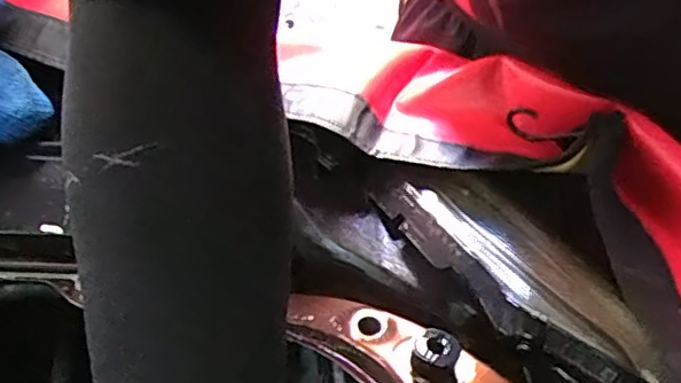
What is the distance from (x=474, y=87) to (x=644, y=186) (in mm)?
124

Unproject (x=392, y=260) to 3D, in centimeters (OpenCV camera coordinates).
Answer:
(2.9, 3.9, 38.9)

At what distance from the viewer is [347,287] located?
0.413 metres

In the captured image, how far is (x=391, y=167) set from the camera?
0.410m

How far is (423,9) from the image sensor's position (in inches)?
21.19

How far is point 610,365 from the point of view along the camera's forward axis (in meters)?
0.323

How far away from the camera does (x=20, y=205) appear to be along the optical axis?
0.468m

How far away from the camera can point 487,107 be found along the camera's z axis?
1.489ft

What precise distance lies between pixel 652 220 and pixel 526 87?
0.384 feet

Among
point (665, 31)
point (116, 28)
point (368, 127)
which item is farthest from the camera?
point (368, 127)

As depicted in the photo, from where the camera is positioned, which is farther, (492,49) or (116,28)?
(492,49)

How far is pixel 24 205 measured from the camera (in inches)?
18.42

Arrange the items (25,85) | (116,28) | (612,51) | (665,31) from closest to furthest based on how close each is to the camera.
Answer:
(116,28) → (665,31) → (612,51) → (25,85)

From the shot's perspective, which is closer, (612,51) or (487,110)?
(612,51)

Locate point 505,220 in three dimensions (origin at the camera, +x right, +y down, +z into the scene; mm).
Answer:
(93, 17, 403)

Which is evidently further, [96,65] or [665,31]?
[665,31]

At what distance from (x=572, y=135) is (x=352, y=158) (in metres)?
0.132

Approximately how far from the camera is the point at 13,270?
456 mm

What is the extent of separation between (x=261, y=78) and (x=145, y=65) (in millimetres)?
48

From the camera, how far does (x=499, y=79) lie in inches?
17.99

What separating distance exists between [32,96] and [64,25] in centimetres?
5.7

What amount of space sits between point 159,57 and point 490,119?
24.9 cm

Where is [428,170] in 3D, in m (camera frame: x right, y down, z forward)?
(0.050, -0.012, 0.410)
